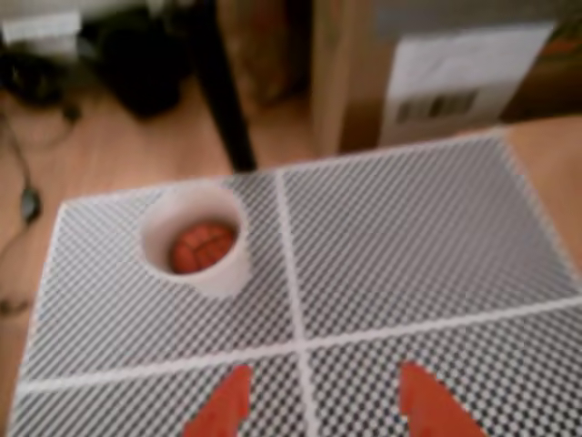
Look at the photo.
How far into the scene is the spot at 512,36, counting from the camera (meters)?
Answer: ~0.454 m.
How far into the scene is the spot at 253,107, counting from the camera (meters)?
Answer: ~1.250 m.
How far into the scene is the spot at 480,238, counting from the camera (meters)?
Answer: ~0.342 m.
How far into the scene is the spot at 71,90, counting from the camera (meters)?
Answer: ~1.337 m.
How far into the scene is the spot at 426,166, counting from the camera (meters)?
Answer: ~0.384 m.
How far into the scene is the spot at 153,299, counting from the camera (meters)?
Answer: ~0.332 m.
